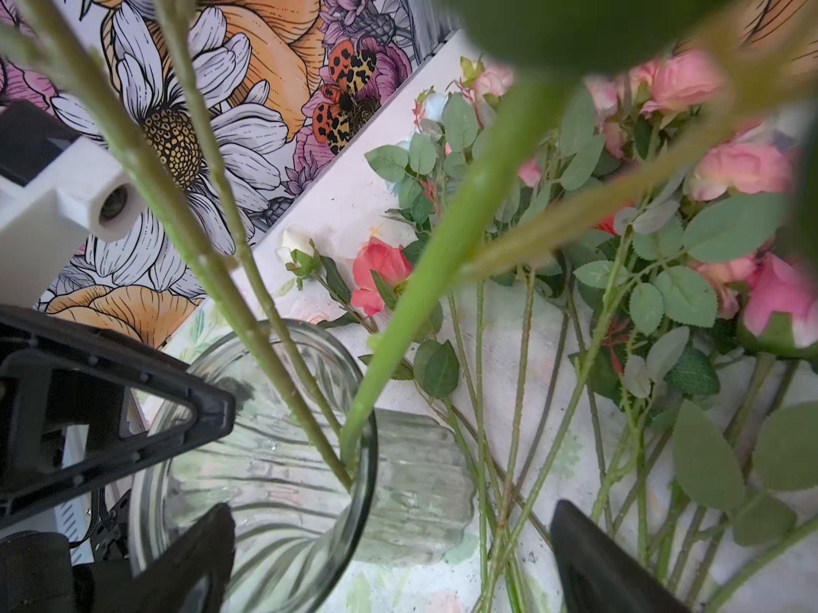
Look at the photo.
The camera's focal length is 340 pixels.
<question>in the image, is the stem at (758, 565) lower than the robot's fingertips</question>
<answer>Yes.</answer>
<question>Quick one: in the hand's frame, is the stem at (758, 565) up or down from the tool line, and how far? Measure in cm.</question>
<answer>The gripper should go 12.8 cm down.</answer>
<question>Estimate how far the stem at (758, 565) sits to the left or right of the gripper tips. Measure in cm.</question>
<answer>Estimate: 22.2 cm to the right.</answer>
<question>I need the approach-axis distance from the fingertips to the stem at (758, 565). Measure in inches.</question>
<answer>Estimated 2.5 in.</answer>
